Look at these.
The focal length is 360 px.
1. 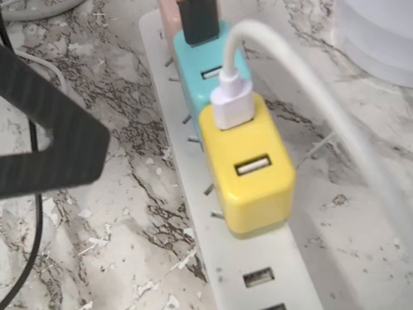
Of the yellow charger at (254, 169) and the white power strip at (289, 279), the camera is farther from the white power strip.
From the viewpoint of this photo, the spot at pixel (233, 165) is 12.7 centimeters away.
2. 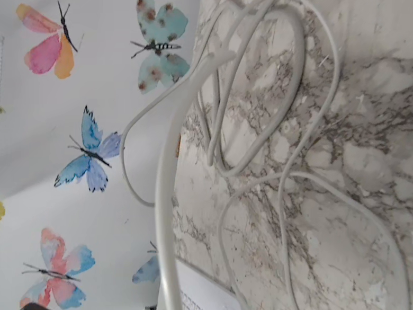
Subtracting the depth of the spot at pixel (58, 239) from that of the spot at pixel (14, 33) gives -8.1 centimeters.
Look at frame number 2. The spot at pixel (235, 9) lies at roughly 42.0 centimeters from the camera.
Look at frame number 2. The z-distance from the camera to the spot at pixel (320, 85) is 27.2 centimeters.
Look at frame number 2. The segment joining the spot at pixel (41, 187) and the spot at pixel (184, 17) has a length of 37.2 centimeters.
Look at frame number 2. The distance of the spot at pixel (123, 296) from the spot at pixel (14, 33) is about 48.0 centimeters.
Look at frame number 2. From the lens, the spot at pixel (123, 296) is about 67.5 centimeters away.
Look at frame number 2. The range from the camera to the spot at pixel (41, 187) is 58.7 centimeters.
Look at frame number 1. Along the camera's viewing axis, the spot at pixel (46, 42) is 27.1 centimeters out.
